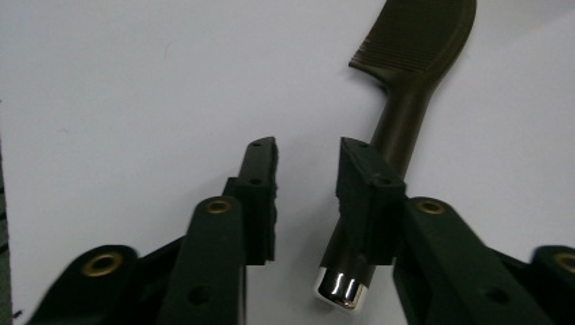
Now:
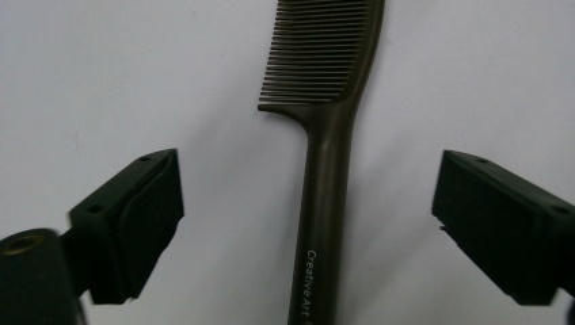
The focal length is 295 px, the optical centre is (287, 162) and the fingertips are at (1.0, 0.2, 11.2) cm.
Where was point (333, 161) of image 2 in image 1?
[410, 112]
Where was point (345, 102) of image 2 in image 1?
[430, 73]
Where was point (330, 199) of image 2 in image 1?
[400, 136]
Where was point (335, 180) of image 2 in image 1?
[408, 125]
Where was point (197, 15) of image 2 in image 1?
out of view
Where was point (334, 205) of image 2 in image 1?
[404, 141]
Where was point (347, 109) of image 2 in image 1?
[430, 80]
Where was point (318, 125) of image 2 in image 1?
[400, 87]
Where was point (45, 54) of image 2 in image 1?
out of view
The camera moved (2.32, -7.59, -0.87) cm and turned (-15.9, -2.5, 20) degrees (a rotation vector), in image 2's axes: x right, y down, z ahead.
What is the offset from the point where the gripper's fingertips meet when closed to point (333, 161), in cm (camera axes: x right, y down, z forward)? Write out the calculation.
Match in image 1: (410, 112)
Lens distortion: small
Without the rotation = (410, 112) rotated by (15.9, 2.5, -20) degrees = (397, -28)
Shift in y = -28 − 161 = -189 px
Pixels from centre = -28 − 162 = -190 px
Depth = (focal length × move down − pixels from centre × move ahead) ÷ shift = (295 × (-7.59) − (-190) × (-0.87)) ÷ (-189) = (-2239.05 − 165.3) ÷ (-189) = -2404.35 ÷ (-189) = 12.7 cm
Right of the camera = (x − centre x) × depth ÷ focal length = (333 − 287) × 12.7 ÷ 295 = 2.0 cm
Down from the camera = (y − centre y) × depth ÷ focal length = (161 − 162) × 12.7 ÷ 295 = 0.0 cm
From the fingertips = (right, down, depth) − fingertips = (2.0, 0.0, 12.7) − (1.0, 0.2, 11.2) = (1.0, -0.2, 1.5) cm
Between the fingers? no
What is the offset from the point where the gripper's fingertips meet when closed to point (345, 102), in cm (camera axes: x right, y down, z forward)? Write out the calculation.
Match in image 1: (430, 73)
Lens distortion: small
Without the rotation = (430, 73) rotated by (15.9, 2.5, -20) degrees = (409, -87)
Shift in y = -87 − 102 = -189 px
Pixels from centre = -87 − 162 = -249 px
Depth = (focal length × move down − pixels from centre × move ahead) ÷ shift = (295 × (-7.59) − (-249) × (-0.87)) ÷ (-189) = (-2239.05 − 216.63) ÷ (-189) = -2455.68 ÷ (-189) = 13.0 cm
Right of the camera = (x − centre x) × depth ÷ focal length = (345 − 287) × 13.0 ÷ 295 = 2.6 cm
Down from the camera = (y − centre y) × depth ÷ focal length = (102 − 162) × 13.0 ÷ 295 = -2.6 cm
From the fingertips = (right, down, depth) − fingertips = (2.6, -2.6, 13.0) − (1.0, 0.2, 11.2) = (1.6, -2.8, 1.8) cm
Between the fingers? no
